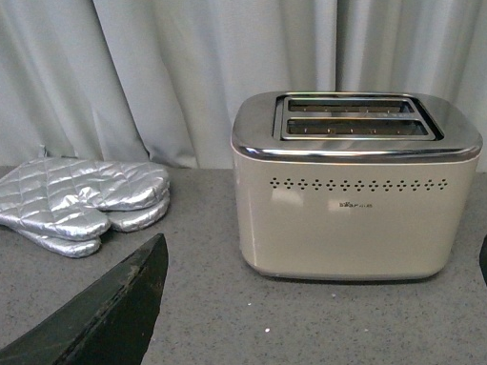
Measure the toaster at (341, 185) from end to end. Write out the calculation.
Real span ~ 23.0 cm
Edge pixels: (236, 184), (469, 187)
Span in pixels = sqrt((469 - 236)**2 + (187 - 184)**2) = 233 px
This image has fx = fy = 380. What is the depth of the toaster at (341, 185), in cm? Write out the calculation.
Distance = focal length * real span / span in pixels = 380 * 23.0 / 233 = 37.5 cm
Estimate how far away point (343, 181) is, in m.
0.353
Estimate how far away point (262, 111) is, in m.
0.414
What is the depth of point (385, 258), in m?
0.407
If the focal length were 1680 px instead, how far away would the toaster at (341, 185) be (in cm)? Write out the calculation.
Distance = focal length * real span / span in pixels = 1680 * 23.0 / 233 = 165.8 cm
